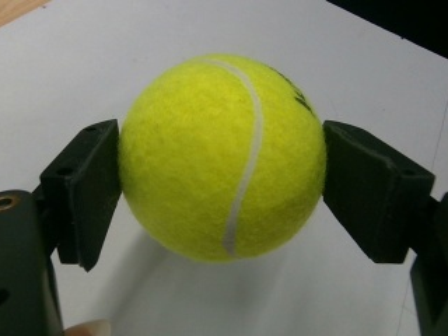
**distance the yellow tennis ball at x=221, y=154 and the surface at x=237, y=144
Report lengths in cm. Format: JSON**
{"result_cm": 0.4}

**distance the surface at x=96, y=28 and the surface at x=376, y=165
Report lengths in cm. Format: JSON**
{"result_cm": 21.9}

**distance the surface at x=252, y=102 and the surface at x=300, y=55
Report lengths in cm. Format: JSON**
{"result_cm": 20.9}

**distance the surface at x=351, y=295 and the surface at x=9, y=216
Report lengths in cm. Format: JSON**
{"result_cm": 15.4}

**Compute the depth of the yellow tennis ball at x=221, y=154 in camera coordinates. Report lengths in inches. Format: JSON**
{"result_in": 2.6}

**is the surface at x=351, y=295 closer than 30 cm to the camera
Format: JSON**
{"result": true}

